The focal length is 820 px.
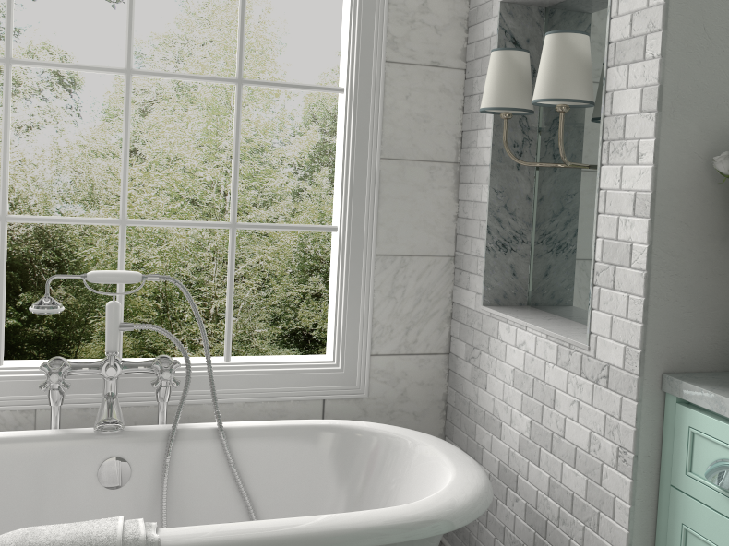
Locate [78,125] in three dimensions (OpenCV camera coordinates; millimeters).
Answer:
(-2623, -1353, 7502)

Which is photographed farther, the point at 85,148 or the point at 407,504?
the point at 85,148

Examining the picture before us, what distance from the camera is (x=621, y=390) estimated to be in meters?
2.15

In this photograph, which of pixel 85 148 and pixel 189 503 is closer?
pixel 189 503

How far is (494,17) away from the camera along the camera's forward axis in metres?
2.89

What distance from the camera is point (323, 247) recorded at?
831 centimetres

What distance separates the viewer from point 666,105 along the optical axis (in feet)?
6.59

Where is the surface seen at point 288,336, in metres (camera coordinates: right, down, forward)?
(-0.77, 0.63, 8.32)

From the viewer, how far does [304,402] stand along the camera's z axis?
10.2ft

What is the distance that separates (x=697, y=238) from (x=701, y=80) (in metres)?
0.40

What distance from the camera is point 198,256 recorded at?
7.96 metres

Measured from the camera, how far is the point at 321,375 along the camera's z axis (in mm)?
3103

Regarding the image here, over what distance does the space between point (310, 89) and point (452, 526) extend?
1629mm

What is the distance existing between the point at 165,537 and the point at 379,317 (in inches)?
54.9

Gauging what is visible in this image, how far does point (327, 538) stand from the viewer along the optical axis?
6.56 ft

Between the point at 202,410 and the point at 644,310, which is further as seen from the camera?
the point at 202,410

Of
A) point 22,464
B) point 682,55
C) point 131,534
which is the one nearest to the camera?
point 131,534

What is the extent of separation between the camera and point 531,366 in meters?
2.61

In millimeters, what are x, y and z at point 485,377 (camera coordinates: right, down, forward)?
(432, 371, 2929)

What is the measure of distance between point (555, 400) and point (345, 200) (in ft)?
3.54

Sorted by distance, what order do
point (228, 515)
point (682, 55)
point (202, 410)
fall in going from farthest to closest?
point (202, 410) > point (228, 515) > point (682, 55)

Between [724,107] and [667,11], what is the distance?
295 mm

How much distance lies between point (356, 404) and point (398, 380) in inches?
7.3
